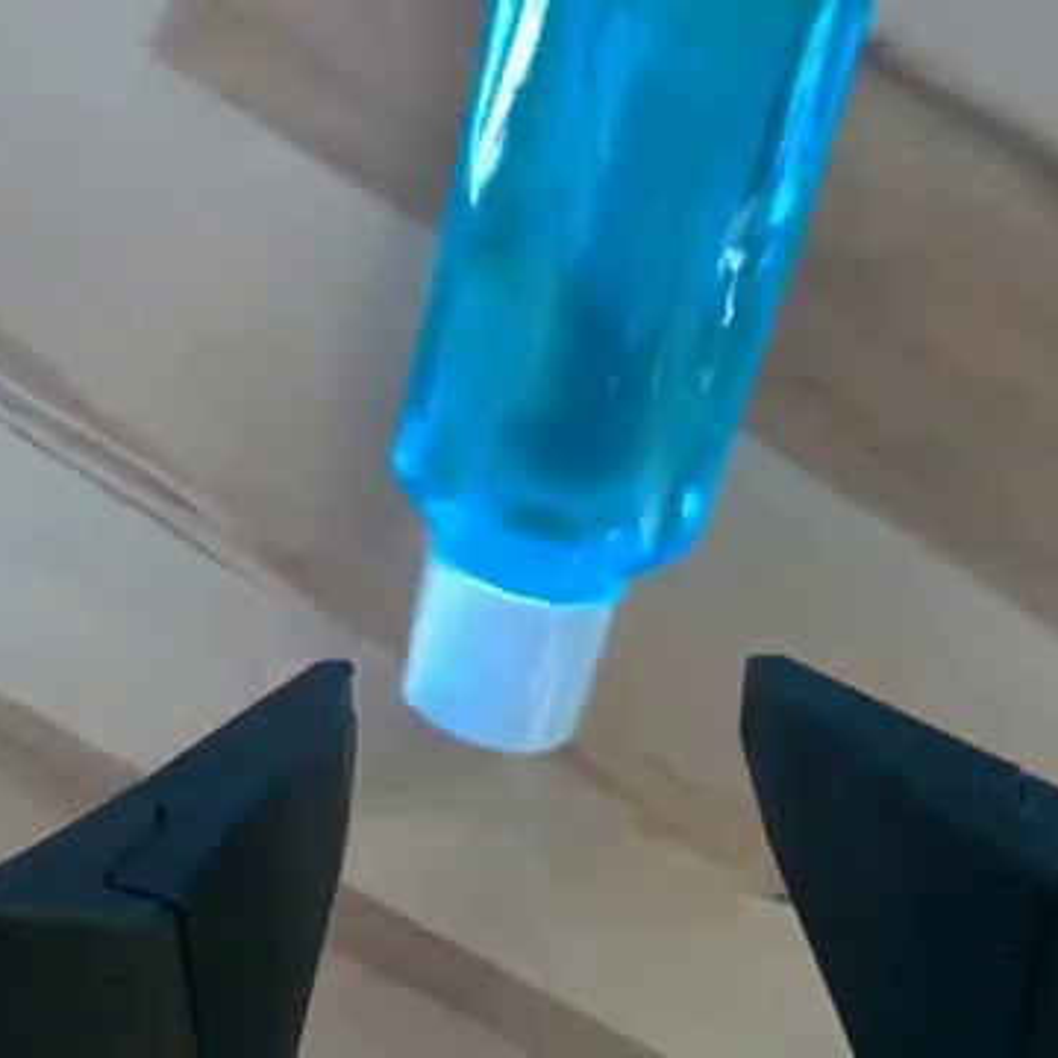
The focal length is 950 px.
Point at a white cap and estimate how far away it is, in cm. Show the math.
Position in the image: (504, 662)
Endpoints: (413, 644), (589, 681)
Span in the image = √((589 - 413)² + (681 - 644)²) = 180 px
Actual span ≈ 2.1 cm
Depth = focal length · actual span / span in the image = 950 · 2.1 / 180 = 11.1 cm
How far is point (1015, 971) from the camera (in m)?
0.06
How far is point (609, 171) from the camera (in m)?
0.09
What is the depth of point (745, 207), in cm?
9.2
